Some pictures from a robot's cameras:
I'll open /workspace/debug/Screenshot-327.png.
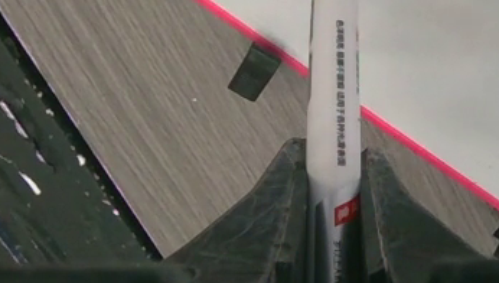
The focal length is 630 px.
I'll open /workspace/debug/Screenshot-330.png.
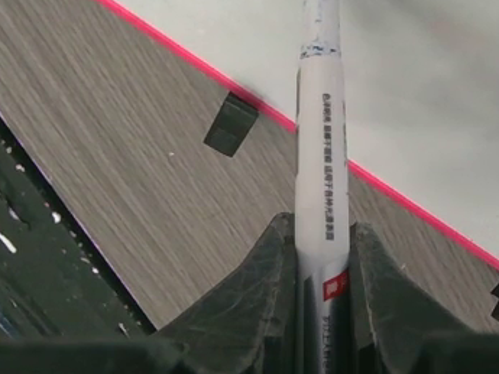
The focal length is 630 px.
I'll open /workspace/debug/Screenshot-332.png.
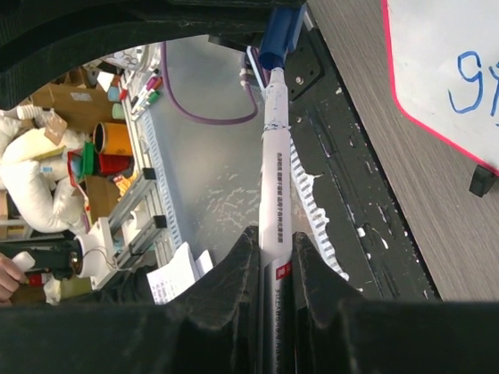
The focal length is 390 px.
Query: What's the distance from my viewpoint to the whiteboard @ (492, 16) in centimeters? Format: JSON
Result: {"result_cm": 23.0}
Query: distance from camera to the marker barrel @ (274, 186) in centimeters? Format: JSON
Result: {"result_cm": 12.2}
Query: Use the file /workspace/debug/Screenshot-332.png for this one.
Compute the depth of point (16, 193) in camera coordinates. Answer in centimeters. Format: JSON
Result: {"result_cm": 294.7}
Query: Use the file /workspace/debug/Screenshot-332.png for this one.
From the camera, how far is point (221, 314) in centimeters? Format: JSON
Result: {"result_cm": 7.1}
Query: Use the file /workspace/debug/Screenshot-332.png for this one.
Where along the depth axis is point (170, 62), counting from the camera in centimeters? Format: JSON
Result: {"result_cm": 83.5}
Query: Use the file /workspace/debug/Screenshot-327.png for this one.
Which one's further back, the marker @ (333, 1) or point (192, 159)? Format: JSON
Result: {"result": "point (192, 159)"}
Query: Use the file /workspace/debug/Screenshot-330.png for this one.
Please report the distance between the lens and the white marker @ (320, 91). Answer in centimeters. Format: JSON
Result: {"result_cm": 12.6}
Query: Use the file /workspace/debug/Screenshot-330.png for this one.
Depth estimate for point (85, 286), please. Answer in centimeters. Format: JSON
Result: {"result_cm": 31.6}
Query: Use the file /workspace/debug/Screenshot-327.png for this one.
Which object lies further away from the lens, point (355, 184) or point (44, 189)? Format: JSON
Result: {"result": "point (44, 189)"}
